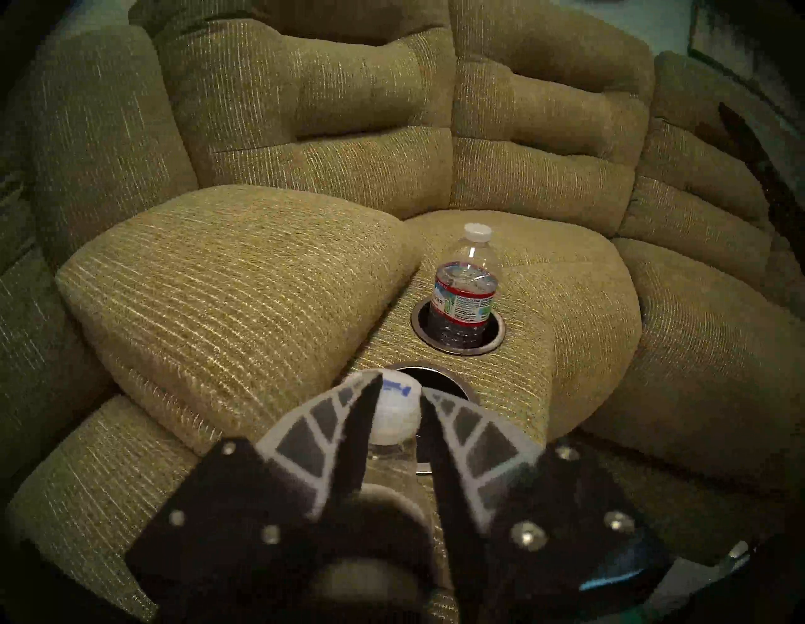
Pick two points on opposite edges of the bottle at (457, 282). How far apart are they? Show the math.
Physical size: about 6.2 cm
Edges: (435, 276), (495, 293)
Apparent size = sqrt((495 - 435)^2 + (293 - 276)^2) = 62 px
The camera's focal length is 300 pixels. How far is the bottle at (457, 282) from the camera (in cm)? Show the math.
Distance = focal length * physical size / apparent size = 300 * 6.2 / 62 = 30.0 cm
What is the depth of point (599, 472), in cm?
6.9
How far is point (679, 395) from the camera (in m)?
0.58
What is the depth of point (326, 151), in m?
0.59
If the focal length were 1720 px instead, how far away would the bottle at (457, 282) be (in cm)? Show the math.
Distance = focal length * physical size / apparent size = 1720 * 6.2 / 62 = 172.0 cm
